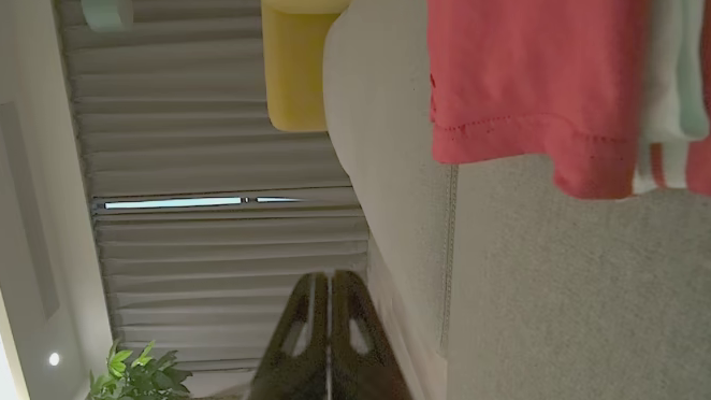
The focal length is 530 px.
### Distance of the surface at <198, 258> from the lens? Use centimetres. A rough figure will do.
The camera is 393 centimetres from the surface at <198, 258>.

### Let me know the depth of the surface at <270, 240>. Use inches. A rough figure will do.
It's 155 inches away.

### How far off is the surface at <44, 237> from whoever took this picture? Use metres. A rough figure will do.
Somewhere near 3.61 metres.

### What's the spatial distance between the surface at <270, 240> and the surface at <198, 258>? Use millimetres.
I'd say 568 millimetres.

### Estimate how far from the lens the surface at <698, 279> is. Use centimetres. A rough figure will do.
It's 16 centimetres away.

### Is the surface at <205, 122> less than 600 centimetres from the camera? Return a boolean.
True

